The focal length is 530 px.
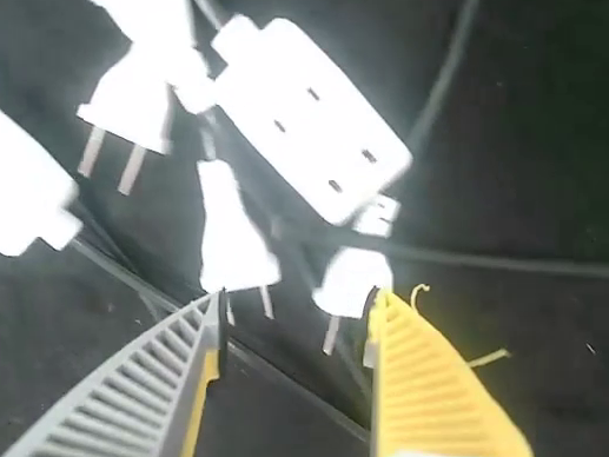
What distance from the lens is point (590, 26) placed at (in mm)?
146

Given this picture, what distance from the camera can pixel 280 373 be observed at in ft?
0.584

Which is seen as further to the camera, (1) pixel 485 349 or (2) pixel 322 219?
(1) pixel 485 349

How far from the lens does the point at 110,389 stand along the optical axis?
0.298 feet

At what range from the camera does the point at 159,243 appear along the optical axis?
16.3cm

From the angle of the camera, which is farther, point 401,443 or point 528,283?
point 528,283

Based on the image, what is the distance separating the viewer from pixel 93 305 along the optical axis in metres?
0.173

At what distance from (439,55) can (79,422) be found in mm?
122

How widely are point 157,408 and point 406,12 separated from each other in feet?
0.372

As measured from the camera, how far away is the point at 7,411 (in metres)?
0.189

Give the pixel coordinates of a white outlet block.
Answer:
[309,100]

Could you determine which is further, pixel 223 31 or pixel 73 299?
pixel 73 299

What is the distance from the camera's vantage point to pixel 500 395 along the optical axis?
0.188 meters

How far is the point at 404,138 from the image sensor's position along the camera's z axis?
0.154 meters

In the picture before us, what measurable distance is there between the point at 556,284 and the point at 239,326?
0.101 metres

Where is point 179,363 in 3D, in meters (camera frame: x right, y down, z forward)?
(-0.024, 0.026, 0.101)

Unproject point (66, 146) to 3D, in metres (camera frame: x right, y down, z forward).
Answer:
(-0.070, -0.024, 0.156)

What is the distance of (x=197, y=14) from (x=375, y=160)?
0.060 m
